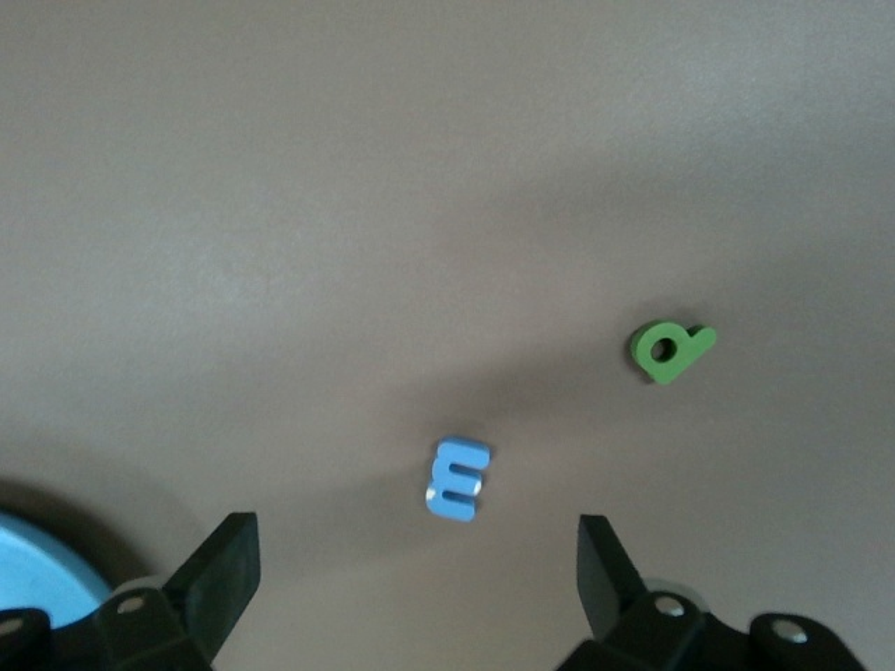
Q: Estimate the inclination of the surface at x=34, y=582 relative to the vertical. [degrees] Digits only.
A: 89
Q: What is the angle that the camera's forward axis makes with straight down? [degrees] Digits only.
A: 12
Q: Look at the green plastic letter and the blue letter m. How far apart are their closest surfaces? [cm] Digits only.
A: 7.5
